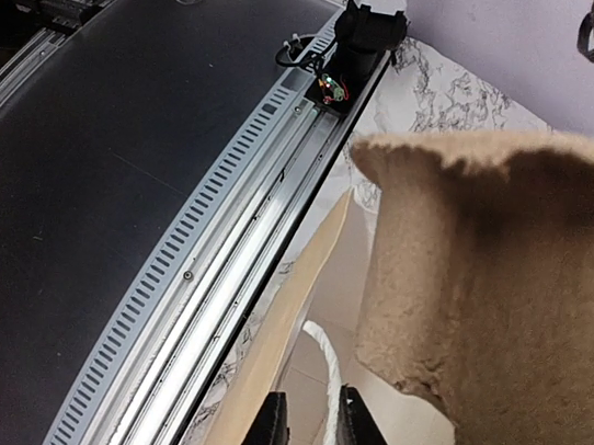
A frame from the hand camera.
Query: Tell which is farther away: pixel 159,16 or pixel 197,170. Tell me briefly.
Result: Pixel 159,16, by depth.
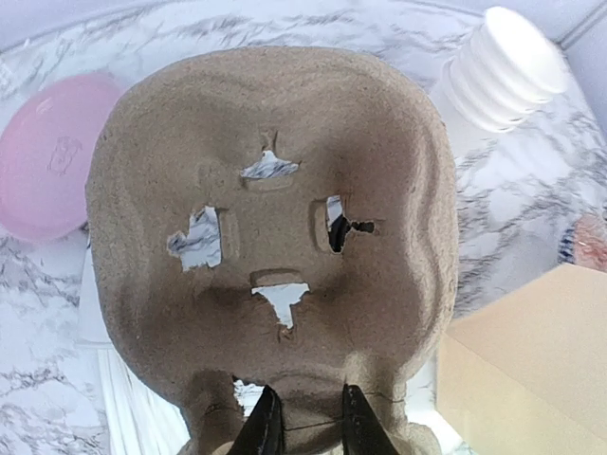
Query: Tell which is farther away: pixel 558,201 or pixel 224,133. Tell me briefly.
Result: Pixel 558,201, by depth.
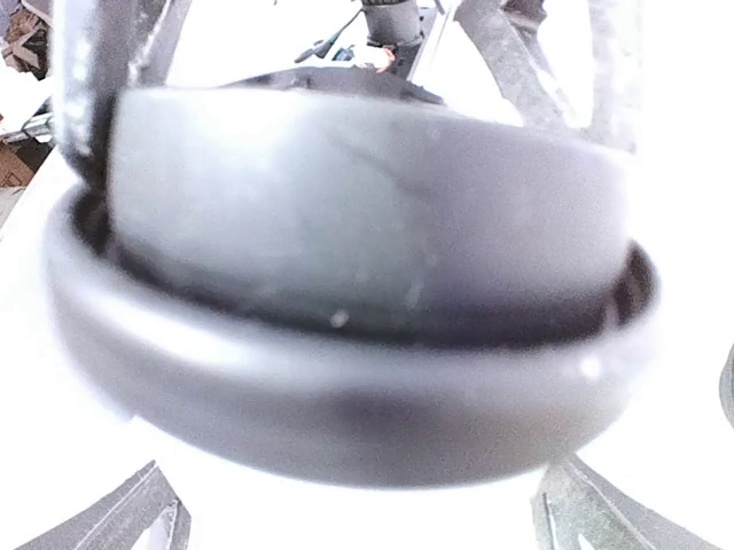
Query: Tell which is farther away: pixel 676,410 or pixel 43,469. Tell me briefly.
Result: Pixel 43,469, by depth.
